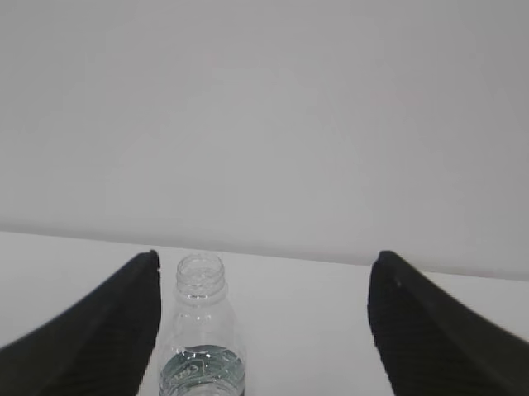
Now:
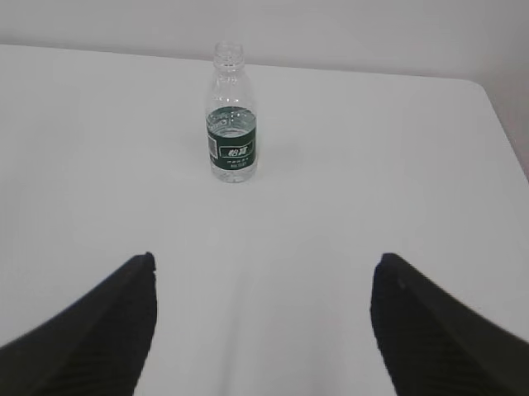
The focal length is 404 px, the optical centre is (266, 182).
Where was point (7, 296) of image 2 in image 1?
out of view
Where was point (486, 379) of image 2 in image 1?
on the gripper
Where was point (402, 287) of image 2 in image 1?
on the gripper
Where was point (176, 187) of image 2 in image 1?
out of view
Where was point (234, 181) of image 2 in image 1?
out of view
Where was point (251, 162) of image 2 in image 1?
out of view
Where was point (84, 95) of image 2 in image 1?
[8, 311]
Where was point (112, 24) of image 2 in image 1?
[75, 213]
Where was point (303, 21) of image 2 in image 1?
[310, 207]
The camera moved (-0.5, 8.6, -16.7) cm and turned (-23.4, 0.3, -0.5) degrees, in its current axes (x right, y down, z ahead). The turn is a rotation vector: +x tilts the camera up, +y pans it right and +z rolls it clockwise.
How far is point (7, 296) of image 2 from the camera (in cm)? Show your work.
Match in image 1: out of view, so can't triangulate
Estimated depth ≈ 40.8 cm
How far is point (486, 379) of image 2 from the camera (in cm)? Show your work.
Match in image 1: it moves with the camera, so can't triangulate
Estimated depth ≈ 6.1 cm
